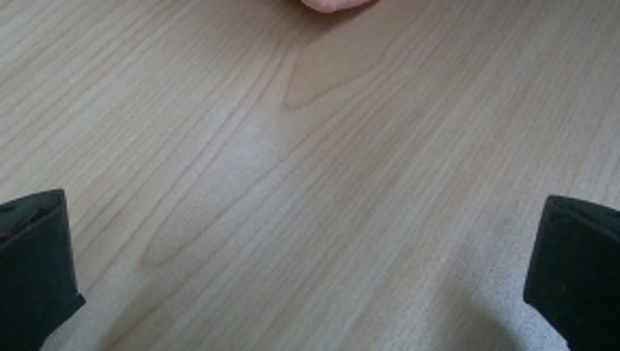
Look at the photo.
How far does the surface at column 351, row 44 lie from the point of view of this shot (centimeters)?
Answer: approx. 15.0 cm
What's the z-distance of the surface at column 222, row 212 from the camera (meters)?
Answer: approx. 0.117 m
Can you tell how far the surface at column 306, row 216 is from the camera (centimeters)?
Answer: approx. 11.7 cm
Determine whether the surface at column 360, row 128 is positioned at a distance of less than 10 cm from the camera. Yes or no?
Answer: no
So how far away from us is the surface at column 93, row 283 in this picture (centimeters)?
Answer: approx. 10.5 cm
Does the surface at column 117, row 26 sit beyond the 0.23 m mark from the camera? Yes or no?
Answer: no
